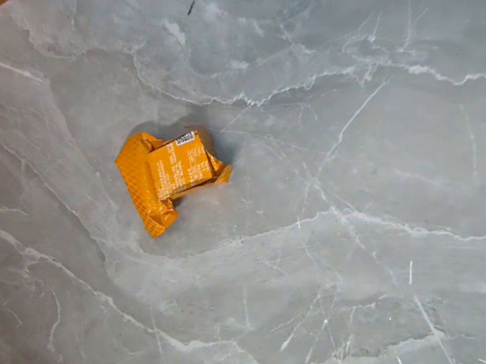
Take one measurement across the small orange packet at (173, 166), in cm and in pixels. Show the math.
Real size ≈ 6.7 cm
Endpoints: (131, 196), (211, 140)
Size in the image = √((211 - 131)² + (196 - 140)²) = 98 px
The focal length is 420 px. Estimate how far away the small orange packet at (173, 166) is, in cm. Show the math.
Distance = focal length · real size / size in the image = 420 · 6.7 / 98 = 28.7 cm
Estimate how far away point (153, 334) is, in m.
0.284
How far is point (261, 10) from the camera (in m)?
0.281
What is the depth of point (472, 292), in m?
0.226
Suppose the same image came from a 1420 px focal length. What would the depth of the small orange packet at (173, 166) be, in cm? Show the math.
Distance = focal length · real size / size in the image = 1420 · 6.7 / 98 = 97.1 cm
